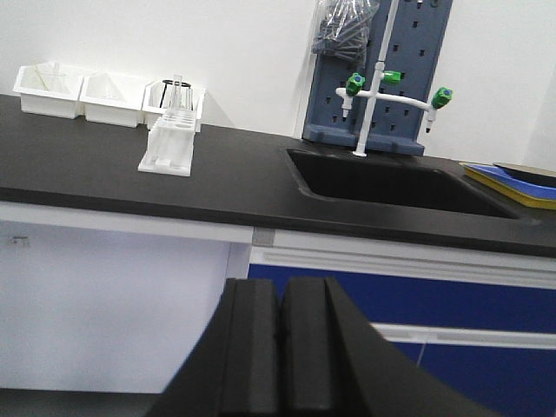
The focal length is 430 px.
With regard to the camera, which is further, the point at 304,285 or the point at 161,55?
the point at 161,55

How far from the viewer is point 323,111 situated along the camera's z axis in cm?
140.2

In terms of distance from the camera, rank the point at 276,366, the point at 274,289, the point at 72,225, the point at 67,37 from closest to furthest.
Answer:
the point at 276,366 → the point at 274,289 → the point at 72,225 → the point at 67,37

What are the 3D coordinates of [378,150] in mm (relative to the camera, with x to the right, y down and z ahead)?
(322, -146, 1388)

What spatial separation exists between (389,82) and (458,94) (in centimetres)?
37.3

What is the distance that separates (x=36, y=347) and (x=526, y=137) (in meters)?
1.706

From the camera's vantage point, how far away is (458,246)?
79.2cm

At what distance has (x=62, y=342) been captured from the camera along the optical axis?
1140 millimetres

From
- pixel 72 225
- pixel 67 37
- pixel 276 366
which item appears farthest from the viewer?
pixel 67 37

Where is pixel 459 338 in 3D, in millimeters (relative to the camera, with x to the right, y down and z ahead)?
(369, 291, 888)

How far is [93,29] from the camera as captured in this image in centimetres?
125.8

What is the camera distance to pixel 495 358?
91.6cm

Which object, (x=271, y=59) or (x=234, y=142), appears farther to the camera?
(x=271, y=59)

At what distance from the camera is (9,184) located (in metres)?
0.659

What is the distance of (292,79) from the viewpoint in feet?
4.543

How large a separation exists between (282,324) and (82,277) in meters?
1.124

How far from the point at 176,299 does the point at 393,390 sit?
44.82 inches

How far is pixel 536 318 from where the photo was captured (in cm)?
90.1

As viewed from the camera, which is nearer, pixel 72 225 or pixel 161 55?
pixel 72 225

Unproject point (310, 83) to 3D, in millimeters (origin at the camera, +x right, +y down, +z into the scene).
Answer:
(104, -364, 1393)

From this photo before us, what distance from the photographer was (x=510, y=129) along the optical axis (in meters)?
1.556

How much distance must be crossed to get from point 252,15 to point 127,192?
2.688 feet

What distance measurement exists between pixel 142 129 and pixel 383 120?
2.523 ft
